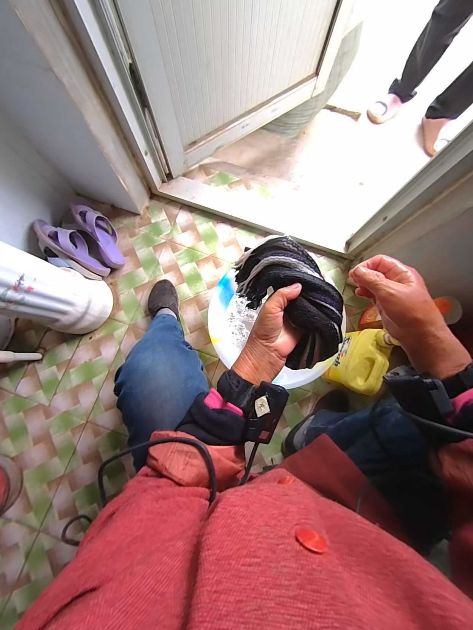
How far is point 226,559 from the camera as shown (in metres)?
0.140

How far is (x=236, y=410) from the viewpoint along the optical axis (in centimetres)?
29.5

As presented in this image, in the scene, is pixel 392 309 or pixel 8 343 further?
pixel 8 343

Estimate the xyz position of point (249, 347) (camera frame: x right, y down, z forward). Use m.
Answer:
(0.018, 0.045, 0.316)

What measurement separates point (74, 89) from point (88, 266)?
37.8cm

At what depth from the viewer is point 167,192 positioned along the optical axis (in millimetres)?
778

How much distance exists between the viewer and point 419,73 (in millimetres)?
971

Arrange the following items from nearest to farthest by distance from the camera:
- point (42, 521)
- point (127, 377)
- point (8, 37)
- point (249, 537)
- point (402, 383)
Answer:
point (249, 537) < point (402, 383) < point (127, 377) < point (8, 37) < point (42, 521)

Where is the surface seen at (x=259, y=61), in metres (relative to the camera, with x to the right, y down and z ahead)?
(0.063, -0.712, 0.654)

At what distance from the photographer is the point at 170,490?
24.1 centimetres

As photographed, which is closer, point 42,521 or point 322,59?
point 42,521

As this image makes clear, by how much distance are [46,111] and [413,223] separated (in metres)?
0.943

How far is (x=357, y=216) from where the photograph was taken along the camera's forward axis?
0.881 metres

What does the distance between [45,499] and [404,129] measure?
2.039m

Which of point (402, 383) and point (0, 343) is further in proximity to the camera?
point (0, 343)

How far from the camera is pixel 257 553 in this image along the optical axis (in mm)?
146

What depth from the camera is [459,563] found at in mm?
213

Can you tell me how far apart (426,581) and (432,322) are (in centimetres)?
21.5

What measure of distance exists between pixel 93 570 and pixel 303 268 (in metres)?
0.339

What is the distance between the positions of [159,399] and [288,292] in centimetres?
21.2

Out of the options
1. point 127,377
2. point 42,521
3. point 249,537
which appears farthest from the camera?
point 42,521

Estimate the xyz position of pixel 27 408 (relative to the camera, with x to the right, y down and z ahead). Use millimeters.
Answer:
(-615, 275, 686)

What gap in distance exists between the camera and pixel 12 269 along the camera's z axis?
43.1 cm
